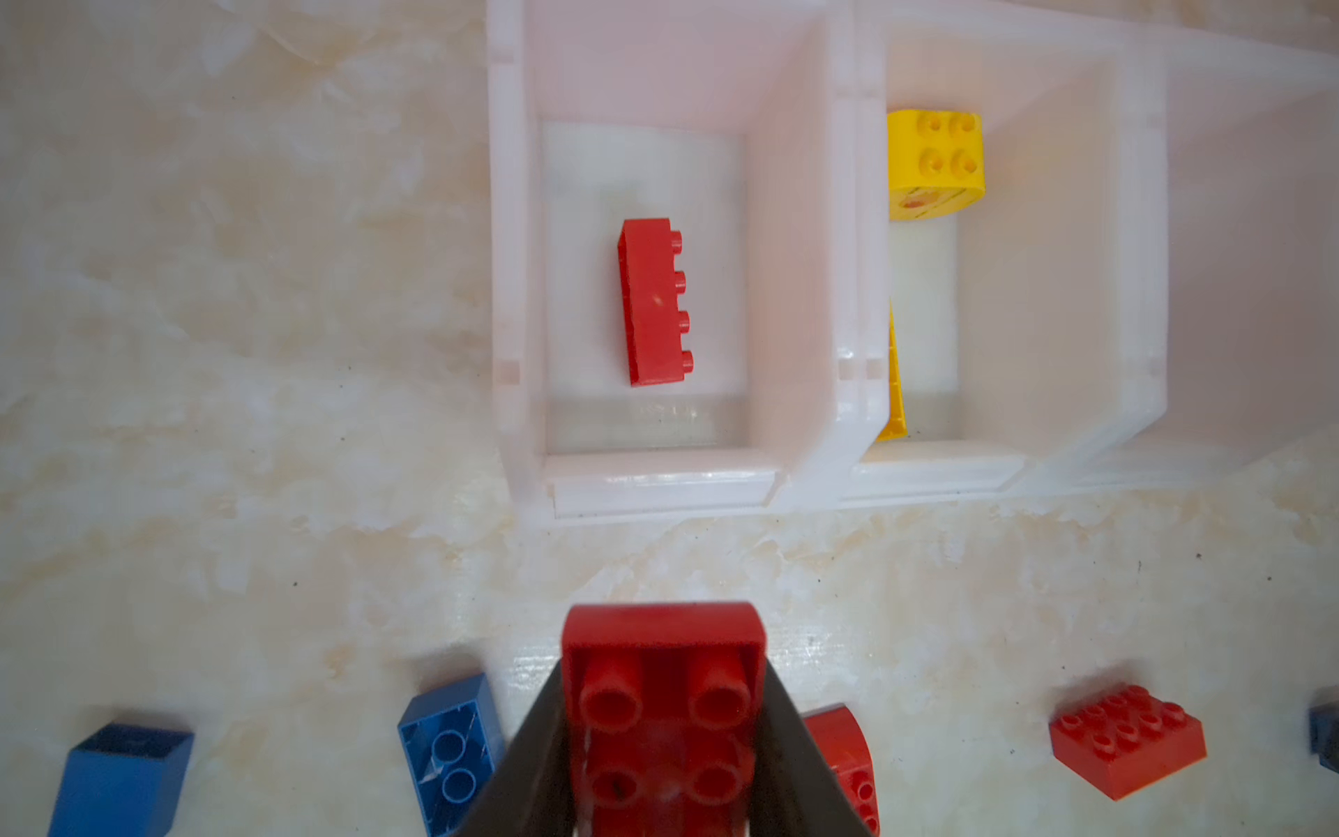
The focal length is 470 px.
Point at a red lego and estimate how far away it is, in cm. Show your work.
Location: (1127, 739)
Edges: (1069, 767), (1184, 712)
Apparent size = sqrt((1184 - 1069)**2 + (767 - 712)**2) = 127 px
Physical size ~ 6.6 cm
Distance from the camera = focal length * physical size / apparent size = 470 * 6.6 / 127 = 24.4 cm
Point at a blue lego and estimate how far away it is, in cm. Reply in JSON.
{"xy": [123, 777], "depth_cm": 17.8}
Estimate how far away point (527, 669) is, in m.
0.22
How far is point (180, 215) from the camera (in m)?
0.19
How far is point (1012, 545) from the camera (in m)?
0.27
